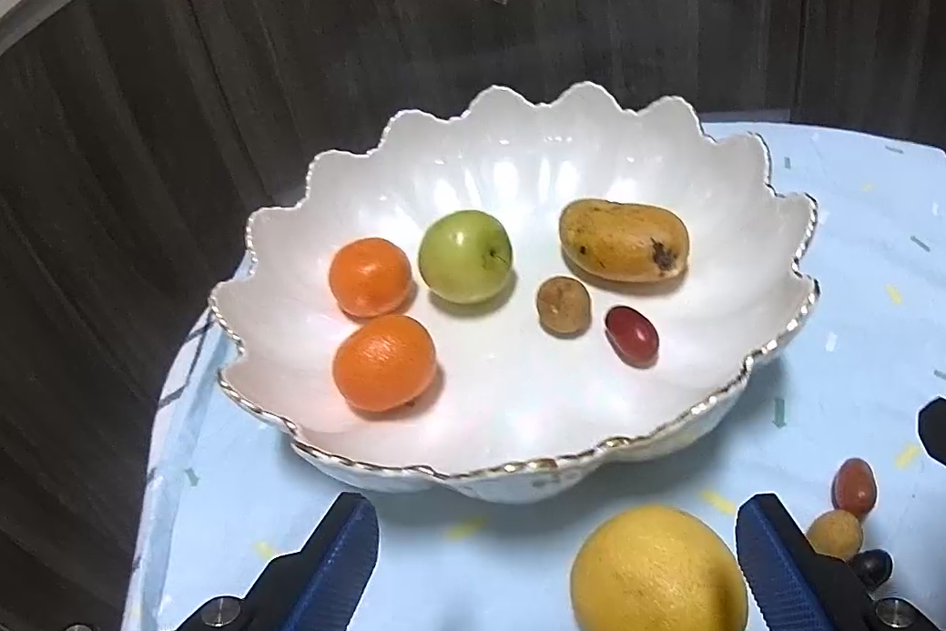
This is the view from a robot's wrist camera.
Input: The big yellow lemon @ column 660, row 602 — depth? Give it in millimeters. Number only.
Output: 145
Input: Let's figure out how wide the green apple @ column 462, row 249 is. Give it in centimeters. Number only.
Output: 4.7
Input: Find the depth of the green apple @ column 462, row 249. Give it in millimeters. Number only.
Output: 267
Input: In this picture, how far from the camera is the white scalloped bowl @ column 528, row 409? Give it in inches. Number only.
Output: 9.7
